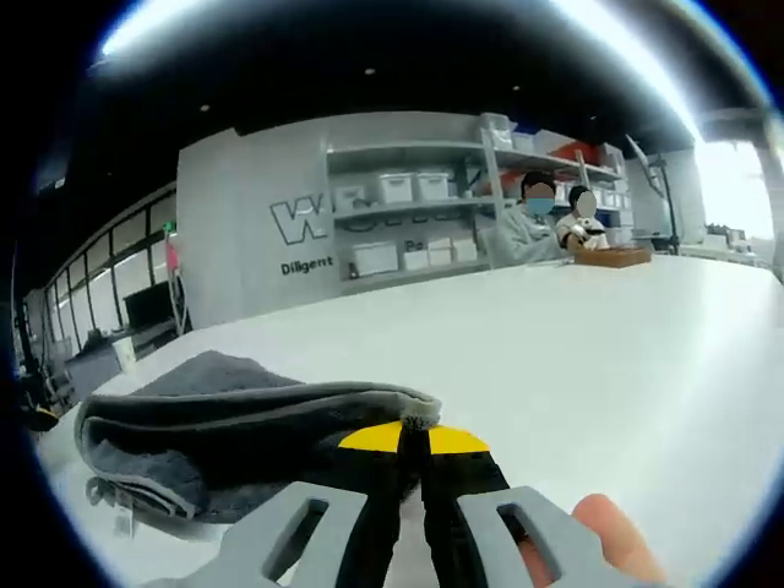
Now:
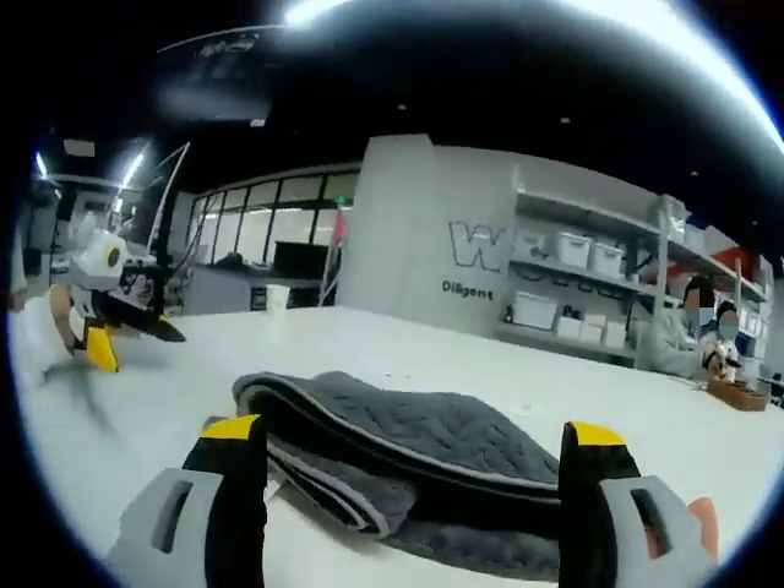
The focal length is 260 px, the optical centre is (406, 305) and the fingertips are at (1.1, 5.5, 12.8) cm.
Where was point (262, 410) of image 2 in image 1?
[100, 442]
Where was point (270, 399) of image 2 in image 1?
[98, 430]
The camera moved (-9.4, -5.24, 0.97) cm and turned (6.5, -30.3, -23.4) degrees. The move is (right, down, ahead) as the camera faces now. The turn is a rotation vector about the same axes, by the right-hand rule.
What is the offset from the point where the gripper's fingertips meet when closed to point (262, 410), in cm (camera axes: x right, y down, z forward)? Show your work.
Same point in image 1: (100, 442)
Lens distortion: too large to triangulate
Depth by eye: about 16.4 cm
Right of the camera: about -10.9 cm
Down from the camera: about 8.0 cm
From the fingertips = (right, down, depth) - fingertips = (-10.9, 8.0, 16.4) - (1.1, 5.5, 12.8) = (-12.0, 2.5, 3.6) cm
Would the fingertips close on that exact spot? no
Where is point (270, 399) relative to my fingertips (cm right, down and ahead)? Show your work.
Same point in image 1: (98, 430)
Lens distortion: too large to triangulate
Depth by eye: about 16.3 cm
Right of the camera: about -10.0 cm
Down from the camera: about 6.9 cm
From the fingertips = (right, down, depth) - fingertips = (-10.0, 6.9, 16.3) - (1.1, 5.5, 12.8) = (-11.1, 1.4, 3.5) cm
Would the fingertips close on that exact spot? no
